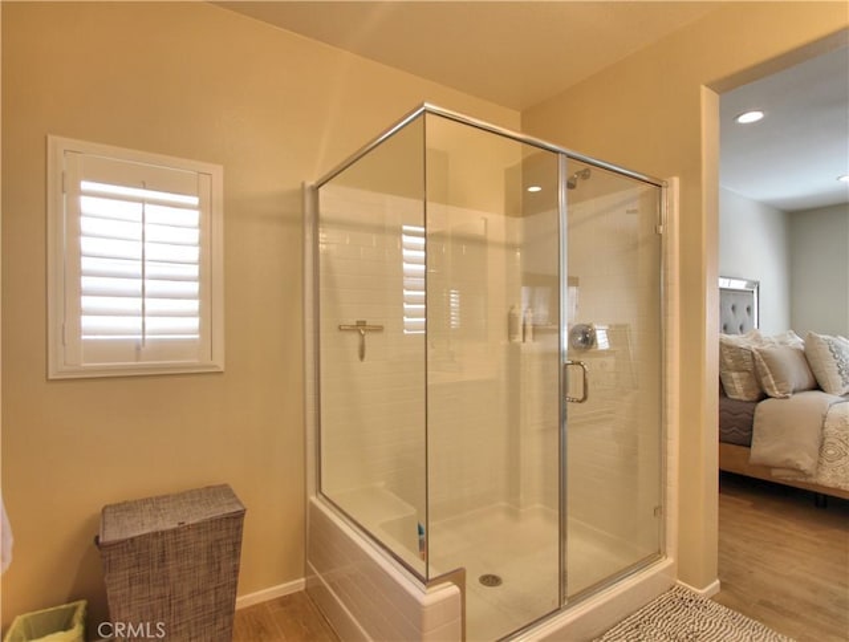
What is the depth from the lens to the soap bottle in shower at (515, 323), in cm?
262.5
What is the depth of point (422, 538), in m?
1.592
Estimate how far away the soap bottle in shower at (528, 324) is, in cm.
260.0
